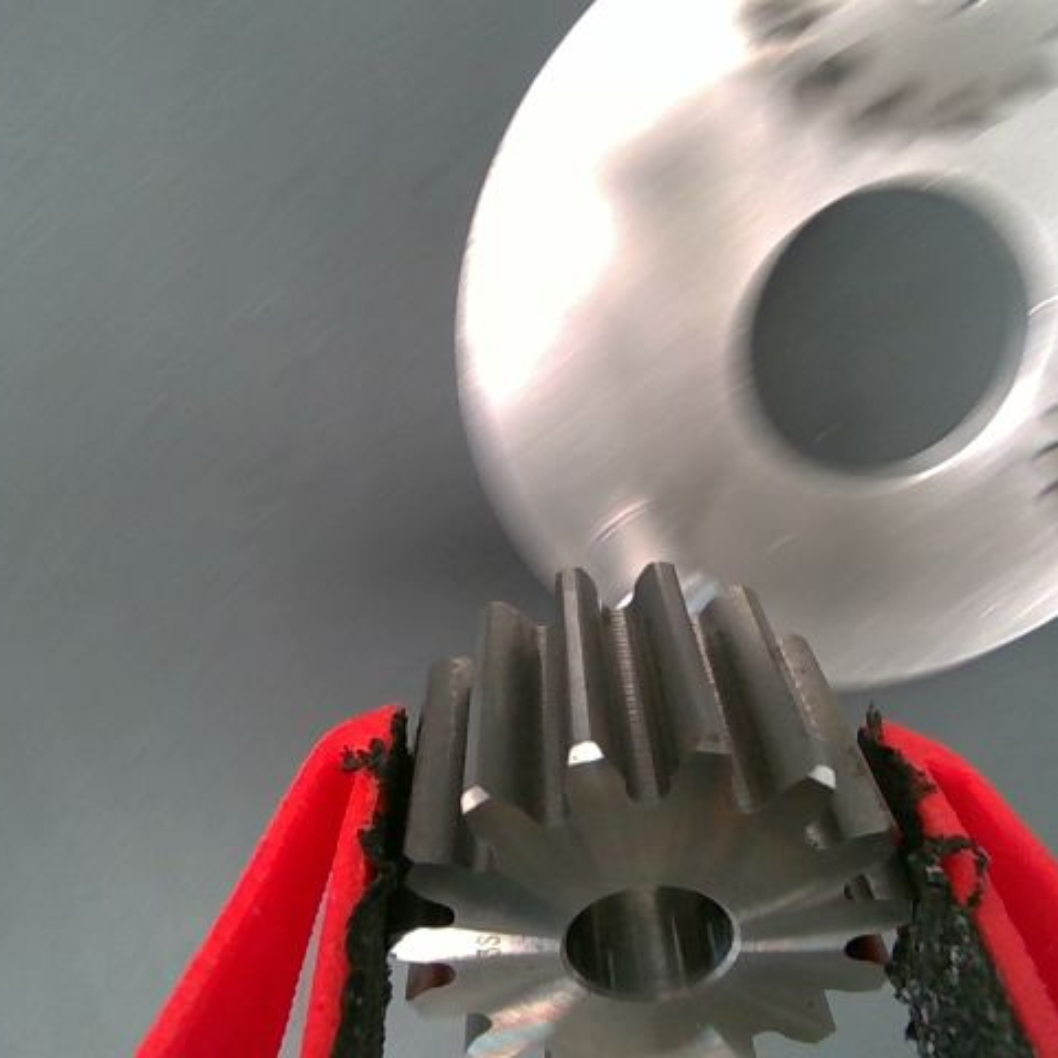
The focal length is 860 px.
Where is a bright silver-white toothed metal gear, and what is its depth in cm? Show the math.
Position in the image: (653, 832)
Edge pixels: (411, 812), (887, 812)
Size in the image = 887 - 411 = 476 px
Real size ≈ 4.3 cm
Distance from the camera = focal length * real size / size in the image = 860 * 4.3 / 476 = 7.8 cm
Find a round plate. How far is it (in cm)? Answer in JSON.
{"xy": [686, 131], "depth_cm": 12.8}
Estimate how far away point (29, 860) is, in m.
0.196
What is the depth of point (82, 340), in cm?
14.5
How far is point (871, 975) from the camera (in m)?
0.083
